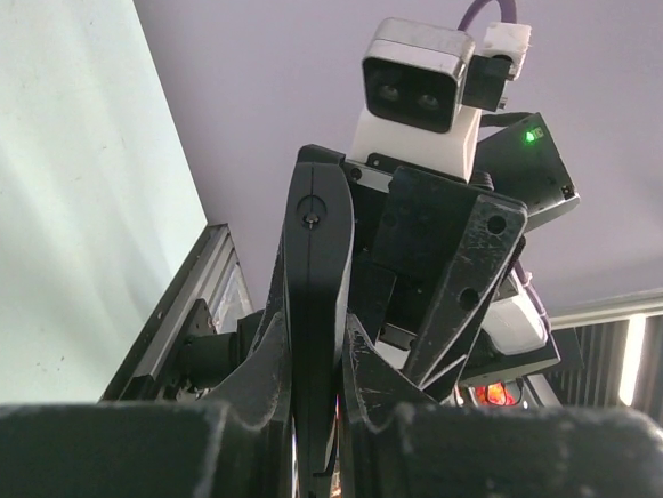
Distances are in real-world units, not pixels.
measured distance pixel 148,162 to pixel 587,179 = 26.1 inches
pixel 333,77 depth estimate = 26.2 inches
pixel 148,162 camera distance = 21.0 inches
